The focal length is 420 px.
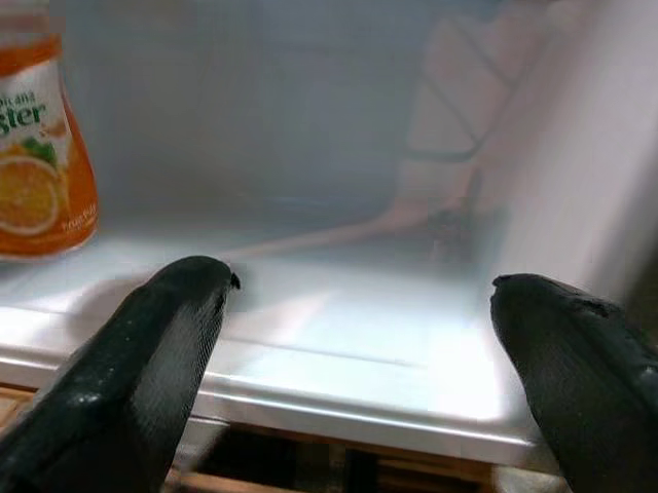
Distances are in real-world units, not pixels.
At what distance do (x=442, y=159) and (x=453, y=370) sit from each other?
16.9 cm

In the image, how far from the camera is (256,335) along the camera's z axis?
0.243 m

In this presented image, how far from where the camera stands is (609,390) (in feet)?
0.210

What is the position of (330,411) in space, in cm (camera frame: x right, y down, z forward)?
(0.1, 8.5, 21.0)

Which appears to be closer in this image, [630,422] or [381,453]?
[630,422]

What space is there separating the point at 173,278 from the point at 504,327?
74 millimetres

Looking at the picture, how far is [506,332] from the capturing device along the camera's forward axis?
0.317ft

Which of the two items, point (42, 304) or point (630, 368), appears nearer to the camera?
point (630, 368)

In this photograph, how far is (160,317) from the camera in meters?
0.068

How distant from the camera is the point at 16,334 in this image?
24.1 cm

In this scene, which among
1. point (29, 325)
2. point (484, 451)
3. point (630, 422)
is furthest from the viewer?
point (29, 325)

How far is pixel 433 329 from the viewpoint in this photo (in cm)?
24.7

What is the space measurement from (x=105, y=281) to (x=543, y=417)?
27.3 centimetres

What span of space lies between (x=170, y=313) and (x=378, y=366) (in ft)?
0.574

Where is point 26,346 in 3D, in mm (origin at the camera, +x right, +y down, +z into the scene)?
(-171, 59, 233)

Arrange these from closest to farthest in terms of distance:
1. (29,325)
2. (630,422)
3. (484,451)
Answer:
1. (630,422)
2. (484,451)
3. (29,325)

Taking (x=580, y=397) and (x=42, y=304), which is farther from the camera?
(x=42, y=304)

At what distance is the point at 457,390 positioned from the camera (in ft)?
0.691

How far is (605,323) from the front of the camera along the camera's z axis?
0.227 feet

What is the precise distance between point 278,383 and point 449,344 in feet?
0.322

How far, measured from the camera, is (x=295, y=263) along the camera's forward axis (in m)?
0.302

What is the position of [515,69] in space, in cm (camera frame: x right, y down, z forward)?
(11.9, -11.0, 26.4)

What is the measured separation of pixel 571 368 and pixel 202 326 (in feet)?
0.224
